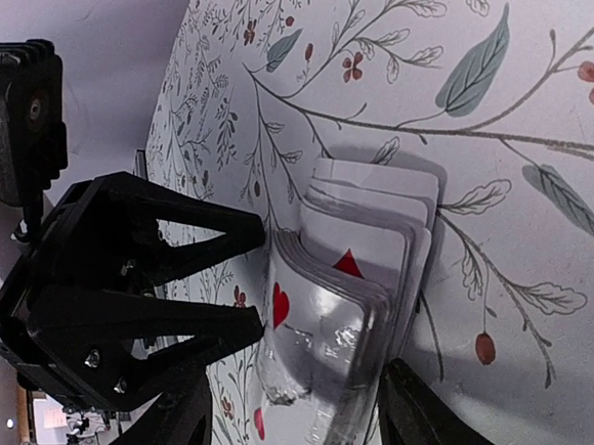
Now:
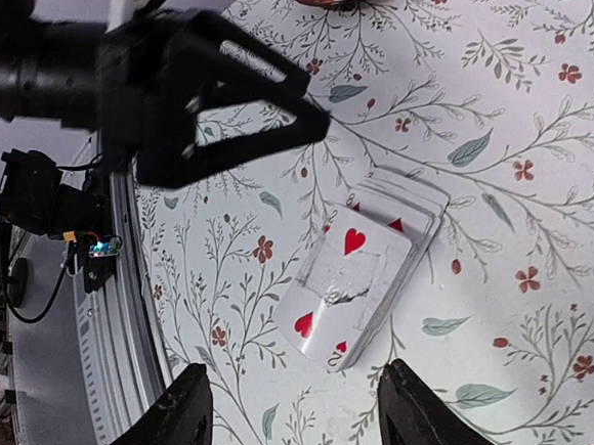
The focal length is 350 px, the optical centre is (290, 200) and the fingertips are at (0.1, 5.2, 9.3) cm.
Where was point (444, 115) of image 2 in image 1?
[412, 18]
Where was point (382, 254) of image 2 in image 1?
[316, 332]
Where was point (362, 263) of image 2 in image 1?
[292, 346]
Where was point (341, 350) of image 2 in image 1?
out of view
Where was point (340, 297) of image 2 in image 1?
[279, 395]
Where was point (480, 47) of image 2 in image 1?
out of view
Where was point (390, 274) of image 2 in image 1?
[338, 367]
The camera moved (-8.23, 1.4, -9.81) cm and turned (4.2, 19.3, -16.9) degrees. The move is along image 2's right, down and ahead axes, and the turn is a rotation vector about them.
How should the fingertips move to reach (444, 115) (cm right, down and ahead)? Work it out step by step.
Same point in image 1: (412, 18)
Lens distortion: noticeable, but triangulation still works here
Without the rotation = (412, 18) rotated by (-4.2, -19.3, 16.9) degrees = (328, 83)
Disparity in x = 328 − 444 = -116 px
Pixels from centre = 328 − 290 = 38 px
Depth = (focal length × move right − pixels from centre × move ahead) ÷ disparity = (350 × (-8.23) − 38 × (-9.81)) ÷ (-116) = (-2880.5 − (-372.78)) ÷ (-116) = -2507.72 ÷ (-116) = 21.6 cm
Right of the camera ≈ 10.4 cm
Down from the camera ≈ -5.8 cm
From the fingertips = (right, down, depth) − fingertips = (10.4, -5.8, 21.6) − (0.1, 5.2, 9.3) = (10.3, -11.0, 12.3) cm
Between the fingers? no
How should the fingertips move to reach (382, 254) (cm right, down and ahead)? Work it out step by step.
Same point in image 1: (316, 332)
Lens distortion: small
Without the rotation = (316, 332) rotated by (-4.2, -19.3, 16.9) degrees = (148, 354)
Disparity in x = 148 − 382 = -234 px
Pixels from centre = 148 − 290 = -142 px
Depth = (focal length × move right − pixels from centre × move ahead) ÷ disparity = (350 × (-8.23) − (-142) × (-9.81)) ÷ (-234) = (-2880.5 − 1393.02) ÷ (-234) = -4273.52 ÷ (-234) = 18.3 cm
Right of the camera = (x − centre x) × depth ÷ focal length = (382 − 290) × 18.3 ÷ 350 = 4.8 cm
Down from the camera = (y − centre y) × depth ÷ focal length = (254 − 200) × 18.3 ÷ 350 = 2.8 cm
From the fingertips = (right, down, depth) − fingertips = (4.8, 2.8, 18.3) − (0.1, 5.2, 9.3) = (4.7, -2.4, 9.0) cm
Between the fingers? no
